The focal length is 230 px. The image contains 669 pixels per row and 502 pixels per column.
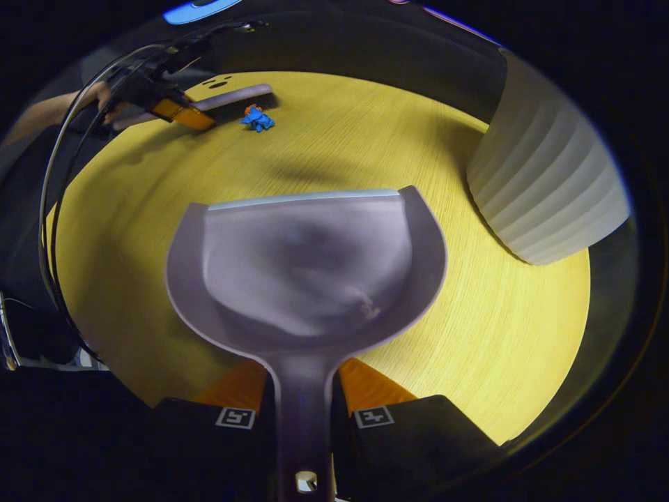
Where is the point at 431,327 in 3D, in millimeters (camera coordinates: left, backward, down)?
(-80, -159, 68)

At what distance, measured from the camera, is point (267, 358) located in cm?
10.6

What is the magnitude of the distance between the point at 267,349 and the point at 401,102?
0.459m

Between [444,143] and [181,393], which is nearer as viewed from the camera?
[181,393]

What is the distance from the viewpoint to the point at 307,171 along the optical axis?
0.719 feet

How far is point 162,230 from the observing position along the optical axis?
0.610 ft

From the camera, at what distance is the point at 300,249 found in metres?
0.170

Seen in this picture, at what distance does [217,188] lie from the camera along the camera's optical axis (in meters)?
0.208

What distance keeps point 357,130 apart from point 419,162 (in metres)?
0.094

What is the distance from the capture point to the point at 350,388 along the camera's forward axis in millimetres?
88

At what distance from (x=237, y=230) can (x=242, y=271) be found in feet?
0.131

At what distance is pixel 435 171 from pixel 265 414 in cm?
28.7

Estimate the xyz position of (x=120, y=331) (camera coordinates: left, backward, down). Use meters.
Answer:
(0.222, -0.138, 0.098)

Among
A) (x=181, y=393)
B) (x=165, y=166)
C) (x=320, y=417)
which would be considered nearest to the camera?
(x=320, y=417)

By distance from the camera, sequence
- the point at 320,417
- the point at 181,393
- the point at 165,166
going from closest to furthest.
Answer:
the point at 320,417 < the point at 181,393 < the point at 165,166

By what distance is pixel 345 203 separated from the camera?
0.180m

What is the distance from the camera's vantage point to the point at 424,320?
162 millimetres

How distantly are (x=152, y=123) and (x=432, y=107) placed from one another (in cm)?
58.5

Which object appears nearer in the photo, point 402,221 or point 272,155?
point 402,221

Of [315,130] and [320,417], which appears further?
[315,130]

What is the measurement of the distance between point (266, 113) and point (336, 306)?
0.327 metres

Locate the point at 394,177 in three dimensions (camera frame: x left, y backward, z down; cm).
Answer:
(-6.6, -22.1, -8.8)

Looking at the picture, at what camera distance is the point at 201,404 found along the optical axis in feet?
0.180
